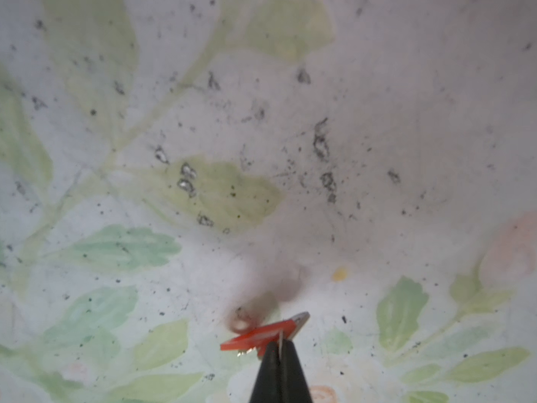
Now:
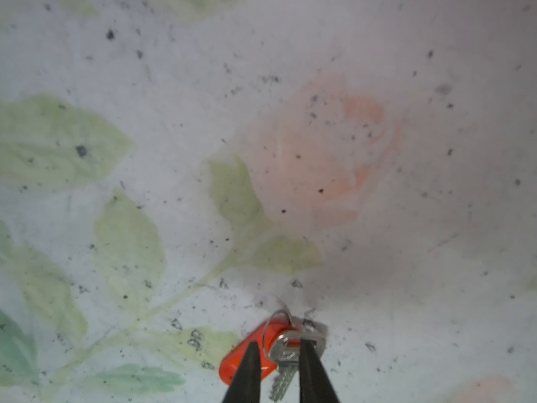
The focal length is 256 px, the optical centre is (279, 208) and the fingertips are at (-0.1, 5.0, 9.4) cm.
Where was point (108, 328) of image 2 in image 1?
[79, 168]
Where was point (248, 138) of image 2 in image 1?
out of view
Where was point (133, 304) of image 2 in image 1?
[104, 124]
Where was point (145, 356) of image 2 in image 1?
[128, 211]
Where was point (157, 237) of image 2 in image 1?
[122, 5]
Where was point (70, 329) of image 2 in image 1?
[31, 174]
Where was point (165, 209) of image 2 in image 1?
out of view
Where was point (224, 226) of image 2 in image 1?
out of view
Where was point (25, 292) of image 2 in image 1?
out of view
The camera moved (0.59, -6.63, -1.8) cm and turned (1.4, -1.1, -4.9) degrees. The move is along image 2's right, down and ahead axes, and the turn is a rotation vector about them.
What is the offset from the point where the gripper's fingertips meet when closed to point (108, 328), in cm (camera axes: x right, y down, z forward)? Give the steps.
Same point in image 1: (79, 168)
Lens distortion: small
Without the rotation = (79, 168) rotated by (-1.4, 1.1, 4.9) degrees = (91, 159)
Parallax in y = 159 − 328 = -169 px
Pixels from centre = 159 − 208 = -49 px
Depth = (focal length × move down − pixels from centre × move ahead) ÷ parallax = (256 × (-6.63) − (-49) × (-1.8)) ÷ (-169) = (-1697.28 − 88.2) ÷ (-169) = -1785.48 ÷ (-169) = 10.6 cm
Right of the camera ≈ -7.1 cm
Down from the camera ≈ 4.6 cm
Offset = (right, down, depth) − fingertips = (-7.1, 4.6, 10.6) − (-0.1, 5.0, 9.4) = (-7.0, -0.4, 1.2) cm
Would the fingertips close on that exact spot? no
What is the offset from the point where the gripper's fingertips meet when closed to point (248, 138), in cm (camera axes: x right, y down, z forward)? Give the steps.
Same point in image 1: out of view, so can't triangulate
Estimated depth ≈ 8.0 cm
Right of the camera ≈ -1.0 cm
Down from the camera ≈ -2.0 cm
Offset = (right, down, depth) − fingertips = (-1.0, -2.0, 8.0) − (-0.1, 5.0, 9.4) = (-0.9, -7.0, -1.4) cm
Would the fingertips close on that exact spot? no
